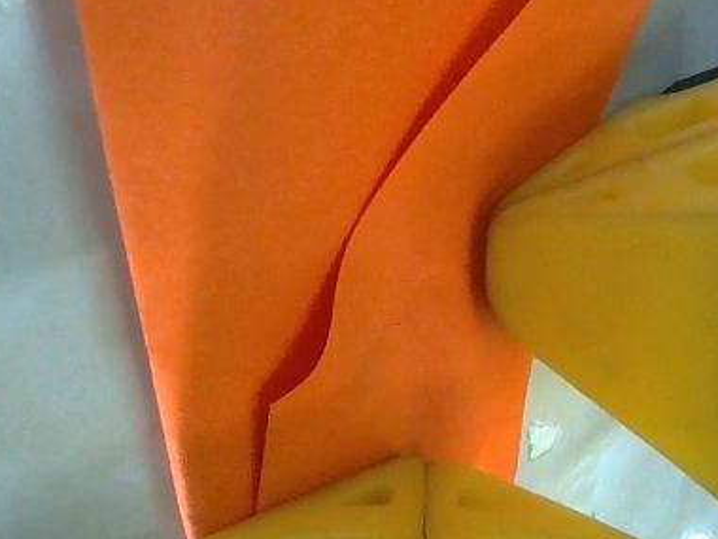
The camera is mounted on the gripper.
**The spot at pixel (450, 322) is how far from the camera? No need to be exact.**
~9 centimeters

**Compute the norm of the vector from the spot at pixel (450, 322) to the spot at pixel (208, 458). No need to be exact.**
~3 centimeters

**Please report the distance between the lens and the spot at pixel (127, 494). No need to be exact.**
~7 centimeters

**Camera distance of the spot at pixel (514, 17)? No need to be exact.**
~8 centimeters

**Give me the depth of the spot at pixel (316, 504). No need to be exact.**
~8 centimeters

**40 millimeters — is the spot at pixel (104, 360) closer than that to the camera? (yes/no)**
No

